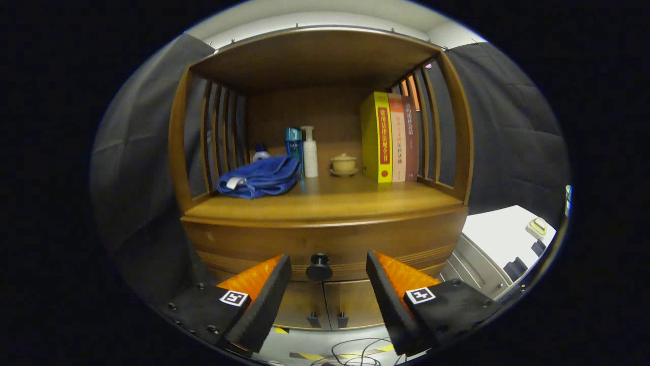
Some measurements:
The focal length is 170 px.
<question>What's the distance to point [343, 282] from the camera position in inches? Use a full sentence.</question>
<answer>The depth of point [343, 282] is 10.4 inches.</answer>
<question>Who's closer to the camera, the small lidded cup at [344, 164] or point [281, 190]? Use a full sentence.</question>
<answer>Between the small lidded cup at [344, 164] and point [281, 190], the one that comes first in depth is point [281, 190].</answer>
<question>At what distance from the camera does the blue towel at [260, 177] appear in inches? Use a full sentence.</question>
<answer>The depth of the blue towel at [260, 177] is 13.4 inches.</answer>
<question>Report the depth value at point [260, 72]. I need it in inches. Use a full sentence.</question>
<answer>Point [260, 72] is at a depth of 12.9 inches.</answer>
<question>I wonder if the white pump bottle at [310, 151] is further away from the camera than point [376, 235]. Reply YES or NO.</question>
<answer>YES</answer>
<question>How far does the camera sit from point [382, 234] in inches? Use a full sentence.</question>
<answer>Looking through the camera, point [382, 234] is about 9.1 inches away.</answer>
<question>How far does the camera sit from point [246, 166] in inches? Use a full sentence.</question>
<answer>The camera is separated from point [246, 166] by 14.8 inches.</answer>
